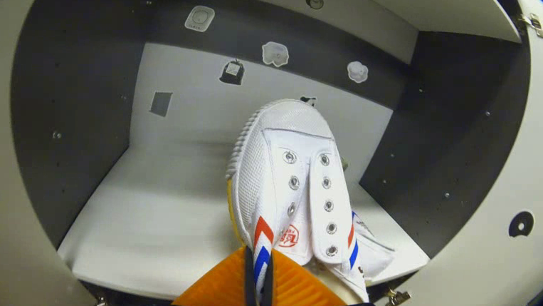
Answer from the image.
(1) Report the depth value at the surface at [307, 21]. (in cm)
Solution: ~28.2 centimetres
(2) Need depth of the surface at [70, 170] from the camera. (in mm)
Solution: ~148 millimetres
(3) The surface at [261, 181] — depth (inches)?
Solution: ~5.9 inches
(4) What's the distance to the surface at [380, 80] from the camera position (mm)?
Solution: ~354 millimetres
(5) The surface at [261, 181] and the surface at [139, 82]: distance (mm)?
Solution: ~274 millimetres
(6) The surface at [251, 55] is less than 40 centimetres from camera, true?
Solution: Yep
